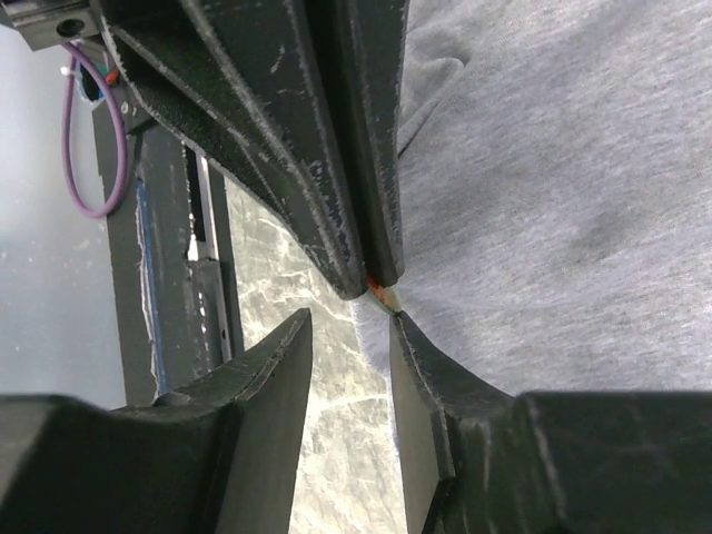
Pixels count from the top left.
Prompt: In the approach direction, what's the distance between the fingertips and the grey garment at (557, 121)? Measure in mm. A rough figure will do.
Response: 86 mm

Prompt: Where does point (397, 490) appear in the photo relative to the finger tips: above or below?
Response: below

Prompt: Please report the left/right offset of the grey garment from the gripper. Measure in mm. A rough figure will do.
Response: right by 88 mm

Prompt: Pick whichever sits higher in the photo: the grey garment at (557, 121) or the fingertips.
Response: the grey garment at (557, 121)

